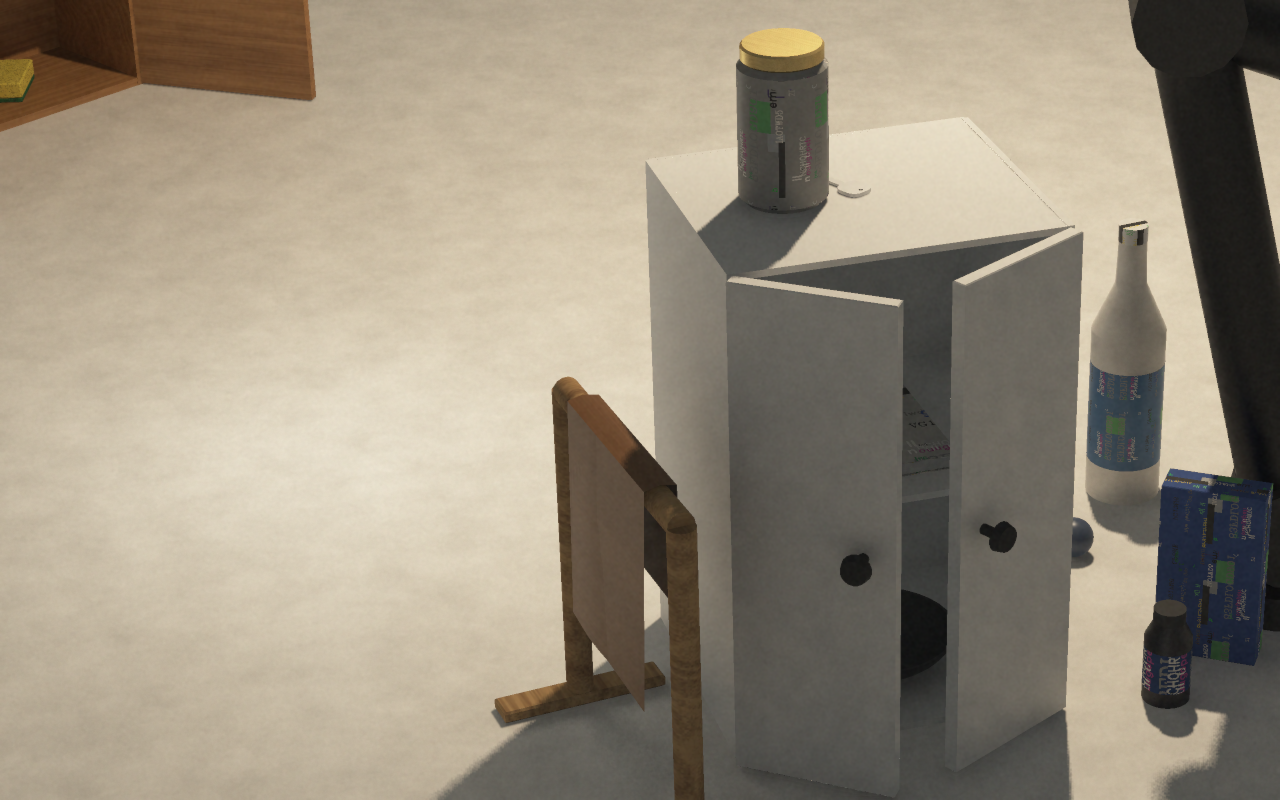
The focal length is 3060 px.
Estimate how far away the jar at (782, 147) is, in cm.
263.0
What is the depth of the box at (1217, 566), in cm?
286.3
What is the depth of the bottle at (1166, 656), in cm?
291.8
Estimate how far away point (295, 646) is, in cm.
296.5
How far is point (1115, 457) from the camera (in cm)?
313.6
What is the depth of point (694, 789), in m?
2.597
